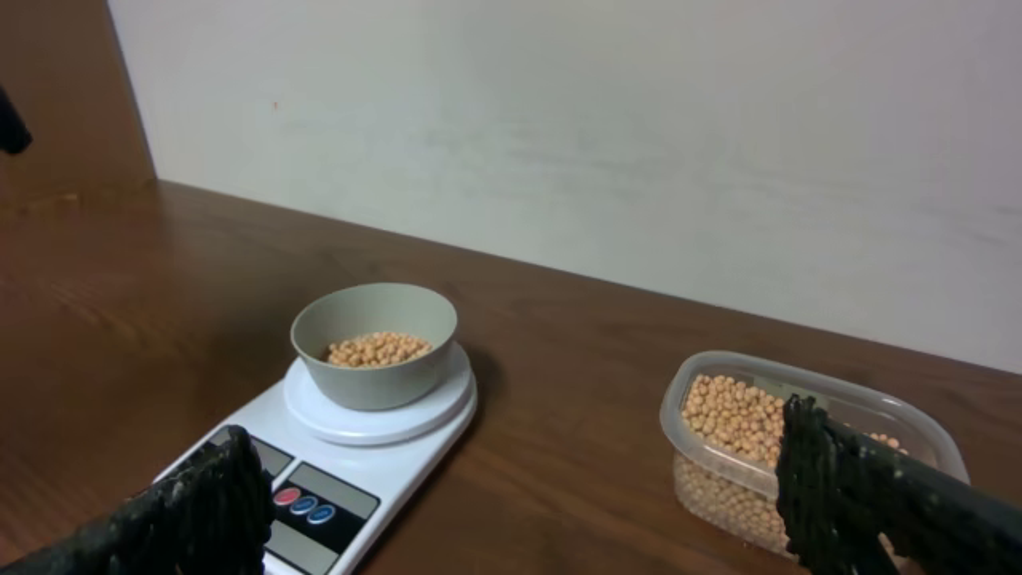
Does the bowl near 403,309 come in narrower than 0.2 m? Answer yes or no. yes
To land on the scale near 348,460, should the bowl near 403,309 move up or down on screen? down
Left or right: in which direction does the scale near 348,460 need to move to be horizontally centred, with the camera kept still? right
